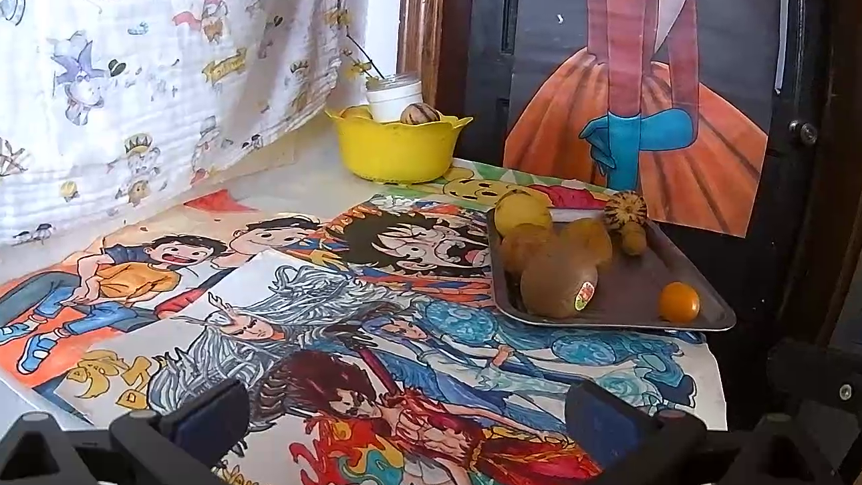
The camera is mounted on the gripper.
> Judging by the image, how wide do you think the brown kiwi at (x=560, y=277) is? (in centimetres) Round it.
Close to 5 centimetres.
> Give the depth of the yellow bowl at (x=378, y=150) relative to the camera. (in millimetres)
The camera is 677 millimetres from the yellow bowl at (x=378, y=150).
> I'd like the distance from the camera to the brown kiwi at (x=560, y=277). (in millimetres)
Somewhere near 341 millimetres.
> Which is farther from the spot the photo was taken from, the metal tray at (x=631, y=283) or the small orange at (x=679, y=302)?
I think the metal tray.
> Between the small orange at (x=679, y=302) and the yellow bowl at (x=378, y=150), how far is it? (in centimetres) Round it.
About 46 centimetres.
